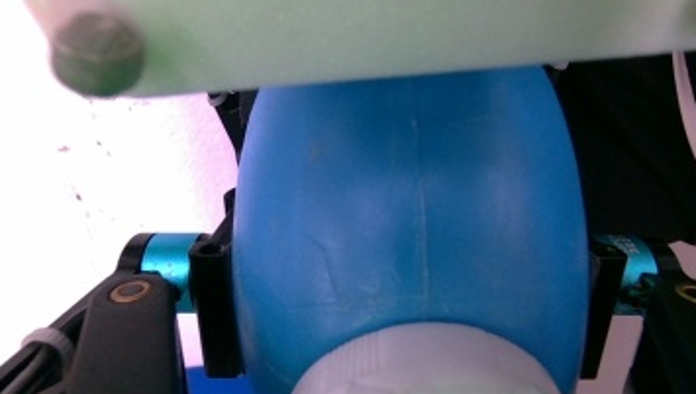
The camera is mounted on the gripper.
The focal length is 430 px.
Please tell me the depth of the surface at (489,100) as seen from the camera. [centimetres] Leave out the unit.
6.9

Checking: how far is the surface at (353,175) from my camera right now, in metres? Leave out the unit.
0.067

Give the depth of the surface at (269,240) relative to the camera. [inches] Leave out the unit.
2.7

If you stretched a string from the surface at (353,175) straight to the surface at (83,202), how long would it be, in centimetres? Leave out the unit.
26.8

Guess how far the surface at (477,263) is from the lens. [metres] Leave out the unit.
0.065

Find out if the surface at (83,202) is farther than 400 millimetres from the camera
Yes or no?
no

